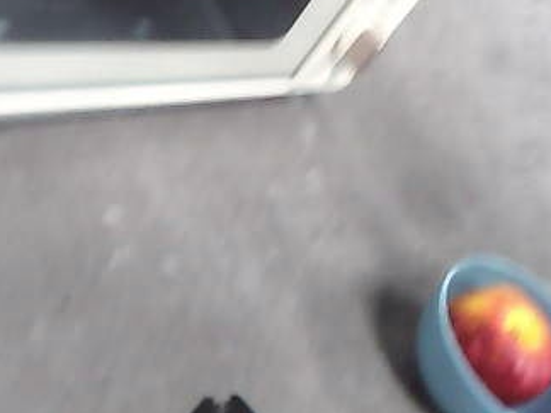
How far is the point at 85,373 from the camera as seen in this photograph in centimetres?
37.6

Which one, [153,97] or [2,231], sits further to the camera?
[153,97]

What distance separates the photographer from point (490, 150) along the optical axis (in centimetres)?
71.6

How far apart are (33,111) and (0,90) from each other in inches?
1.02

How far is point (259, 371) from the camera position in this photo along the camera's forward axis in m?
0.434

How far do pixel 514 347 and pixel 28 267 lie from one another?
0.278 meters

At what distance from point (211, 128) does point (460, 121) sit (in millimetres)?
281

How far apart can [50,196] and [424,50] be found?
1.488ft

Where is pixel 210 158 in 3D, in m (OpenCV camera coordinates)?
(-0.044, -0.032, 0.515)

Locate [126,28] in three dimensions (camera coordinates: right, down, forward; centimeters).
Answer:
(-8.0, -9.6, 41.3)

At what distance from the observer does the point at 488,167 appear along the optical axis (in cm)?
69.6

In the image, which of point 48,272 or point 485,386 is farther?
point 485,386

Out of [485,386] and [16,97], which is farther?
[485,386]

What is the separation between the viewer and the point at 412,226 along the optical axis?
0.588m

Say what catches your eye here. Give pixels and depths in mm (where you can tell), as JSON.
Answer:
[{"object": "bowl", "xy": [512, 412]}, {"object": "table", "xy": [9, 335], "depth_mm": 366}]

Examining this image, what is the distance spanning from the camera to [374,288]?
0.526 metres

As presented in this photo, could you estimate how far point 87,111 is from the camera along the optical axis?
0.482 meters

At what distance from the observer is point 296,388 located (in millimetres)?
440
